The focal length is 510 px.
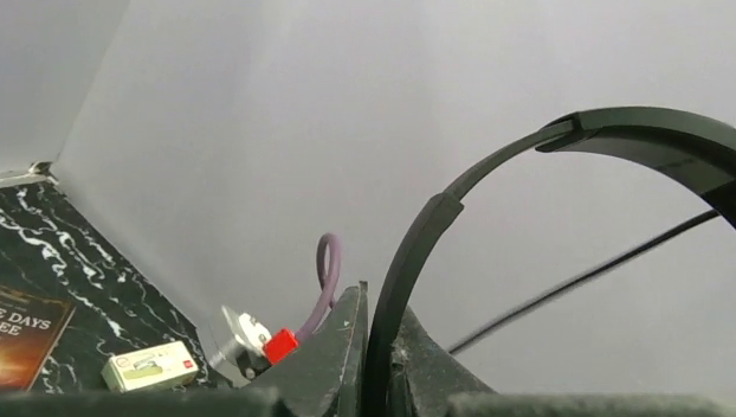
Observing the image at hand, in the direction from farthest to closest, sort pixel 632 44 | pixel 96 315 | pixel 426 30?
pixel 96 315
pixel 426 30
pixel 632 44

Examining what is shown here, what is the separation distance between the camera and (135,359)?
27.03 inches

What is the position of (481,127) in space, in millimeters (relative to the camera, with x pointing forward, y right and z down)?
(646, 143, -101)

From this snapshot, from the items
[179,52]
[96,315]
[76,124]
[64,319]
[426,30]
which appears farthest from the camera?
[76,124]

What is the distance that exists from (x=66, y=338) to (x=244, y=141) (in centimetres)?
36.5

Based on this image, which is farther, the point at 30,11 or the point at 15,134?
the point at 15,134

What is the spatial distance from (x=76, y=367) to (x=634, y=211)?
73.1 centimetres

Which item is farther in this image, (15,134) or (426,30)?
(15,134)

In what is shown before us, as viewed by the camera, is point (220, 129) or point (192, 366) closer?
point (192, 366)

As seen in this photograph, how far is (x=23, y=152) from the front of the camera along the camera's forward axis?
33.78 inches

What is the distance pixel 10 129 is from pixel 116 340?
1.219ft

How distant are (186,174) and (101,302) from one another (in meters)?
0.23

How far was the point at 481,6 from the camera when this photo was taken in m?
0.62

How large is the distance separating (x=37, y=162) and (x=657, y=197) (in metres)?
0.96

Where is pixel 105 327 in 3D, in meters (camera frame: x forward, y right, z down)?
(0.739, -0.379, 0.173)

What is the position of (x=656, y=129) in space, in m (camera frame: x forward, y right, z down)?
(0.110, 0.063, -0.017)

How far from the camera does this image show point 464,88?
0.65m

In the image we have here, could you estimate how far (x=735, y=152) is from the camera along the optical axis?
0.359 ft

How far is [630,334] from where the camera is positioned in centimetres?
62.3

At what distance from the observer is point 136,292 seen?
2.696 feet

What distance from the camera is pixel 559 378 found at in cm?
66.7

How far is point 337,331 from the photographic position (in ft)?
0.36

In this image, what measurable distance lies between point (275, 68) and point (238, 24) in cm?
8.4
